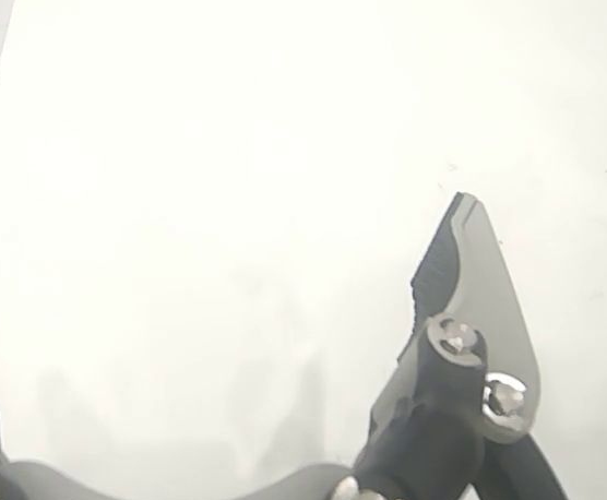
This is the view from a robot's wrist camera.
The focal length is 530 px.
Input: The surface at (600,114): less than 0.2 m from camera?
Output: no
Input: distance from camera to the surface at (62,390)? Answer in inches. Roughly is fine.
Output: 10 in
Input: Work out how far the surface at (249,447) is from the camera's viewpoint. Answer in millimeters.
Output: 256 mm
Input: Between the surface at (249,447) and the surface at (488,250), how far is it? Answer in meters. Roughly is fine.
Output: 0.18 m
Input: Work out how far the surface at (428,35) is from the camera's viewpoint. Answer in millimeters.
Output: 374 mm
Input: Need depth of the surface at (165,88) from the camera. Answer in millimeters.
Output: 349 mm
